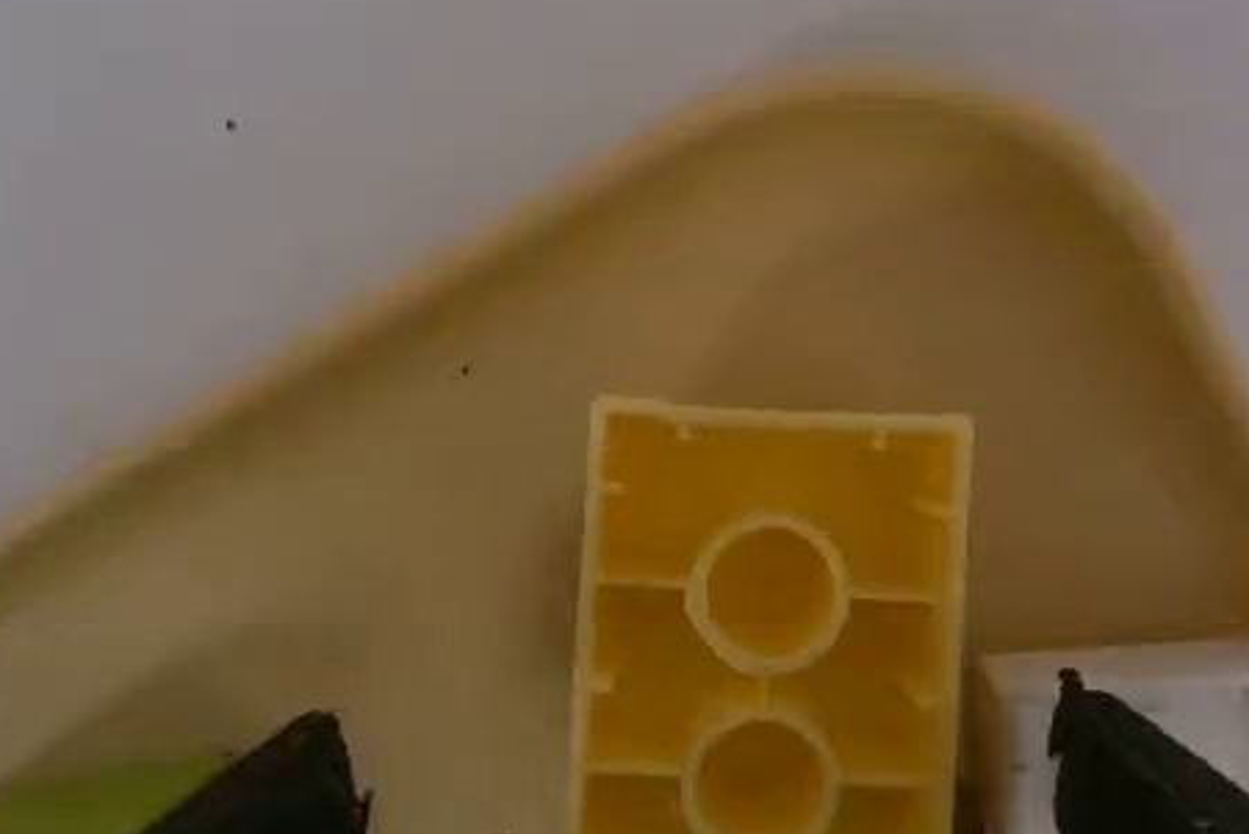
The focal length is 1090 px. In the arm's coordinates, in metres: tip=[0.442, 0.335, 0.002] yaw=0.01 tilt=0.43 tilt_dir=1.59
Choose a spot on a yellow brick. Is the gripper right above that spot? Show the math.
Yellow brick: pixel (768, 624)
Going straight down, the gripper lands at: (705, 760)
Gap right in the image ≈ 0.006 m
Gap up in the image ≈ 0.013 m
Image right, in the arm's axes = (cos(yaw), sin(yaw)) = (cos(0.01), sin(0.01)) = (1.000, 0.010)
Image up, in the arm's axes = (-sin(yaw), cos(yaw)) = (-0.010, 1.000)
Move = gap right × image right + gap up × image up = 0.006 × (1.000, 0.010) + 0.013 × (-0.010, 1.000) = (0.006, 0.013) m
Target = tip + move = (0.442, 0.335) + (0.006, 0.013) = (0.448, 0.348) m
Length of the move = √(0.006² + 0.013²) = 0.014 m
Lined up (within 0.02 m)? 0.014 < 0.02, so yes
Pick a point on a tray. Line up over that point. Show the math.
Tray: pixel (1175, 317)
Going straight down, the gripper lands at: (705, 760)
Gap right in the image ≈ 0.049 m
Gap up in the image ≈ 0.039 m
Image right, in the arm's axes = (cos(yaw), sin(yaw)) = (cos(0.01), sin(0.01)) = (1.000, 0.010)
Image up, in the arm's axes = (-sin(yaw), cos(yaw)) = (-0.010, 1.000)
Move = gap right × image right + gap up × image up = 0.049 × (1.000, 0.010) + 0.039 × (-0.010, 1.000) = (0.049, 0.039) m
Target = tip + move = (0.442, 0.335) + (0.049, 0.039) = (0.491, 0.374) m
Length of the move = √(0.049² + 0.039²) = 0.063 m
Lined up before moving (within 0.02 m)? 0.063 ≥ 0.02, so no
